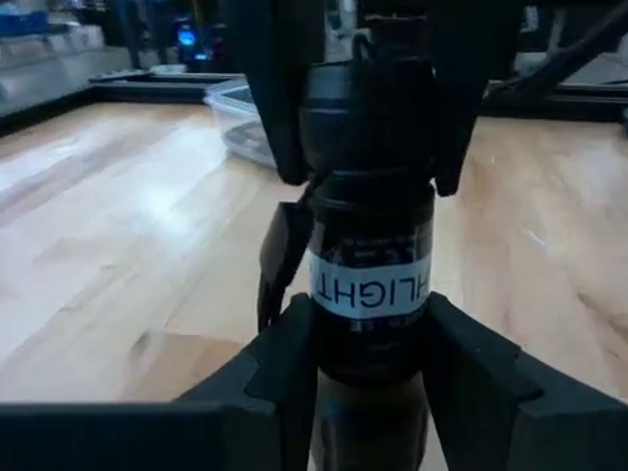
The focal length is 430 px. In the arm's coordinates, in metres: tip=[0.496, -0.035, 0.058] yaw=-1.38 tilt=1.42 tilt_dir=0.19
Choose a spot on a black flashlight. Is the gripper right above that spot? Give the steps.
Black flashlight: pixel (368, 283)
Going straight down, the gripper lands at: (356, 446)
Offset right in the image: about -0.002 m
Offset up in the image: about -0.017 m, after correcting for the viewing angle (in raw pixels, the point is above the landing spot)
Image right, in the arm's axes = (cos(yaw), sin(yaw)) = (cos(-1.38), sin(-1.38)) = (0.190, -0.982)
Image up, in the arm's axes = (-sin(yaw), cos(yaw)) = (0.982, 0.190)
Move = offset right * image right + offset up * image up = -0.002 * (0.190, -0.982) + (-0.017) * (0.982, 0.190) = (-0.017, -0.001) m
New position = tip + move = (0.496, -0.035) + (-0.017, -0.001) = (0.479, -0.036) m
Distance to move = sqrt((-0.017)^2 + (-0.001)^2) = 0.017 m
Lined up (within 0.02 m)? 0.017 < 0.02, so yes
